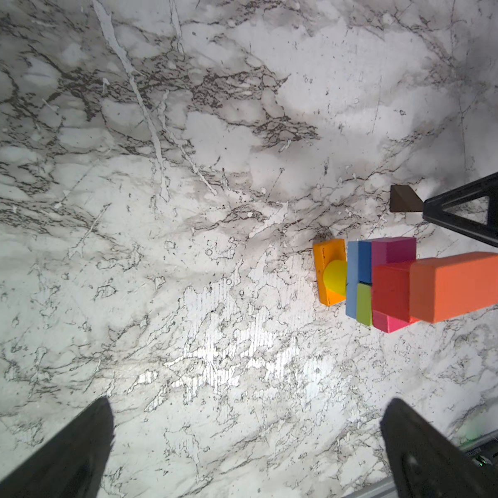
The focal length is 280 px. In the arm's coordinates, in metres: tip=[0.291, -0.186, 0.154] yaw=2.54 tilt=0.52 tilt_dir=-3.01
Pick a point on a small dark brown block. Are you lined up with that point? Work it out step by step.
Small dark brown block: at (406, 203)
Going straight down, the gripper lands at: (172, 299)
Gap right in the image: about 0.251 m
Gap up in the image: about 0.078 m
Image right, in the arm's axes = (cos(yaw), sin(yaw)) = (cos(2.54), sin(2.54)) = (-0.824, 0.566)
Image up, in the arm's axes = (-sin(yaw), cos(yaw)) = (-0.566, -0.824)
Move = gap right * image right + gap up * image up = 0.251 * (-0.824, 0.566) + 0.078 * (-0.566, -0.824) = (-0.251, 0.078) m
Goal = tip + move = (0.291, -0.186) + (-0.251, 0.078) = (0.040, -0.108) m
Length of the move = sqrt((-0.251)^2 + 0.078^2) = 0.263 m
Lined up (within 0.02 m)? 0.263 >= 0.02, so no
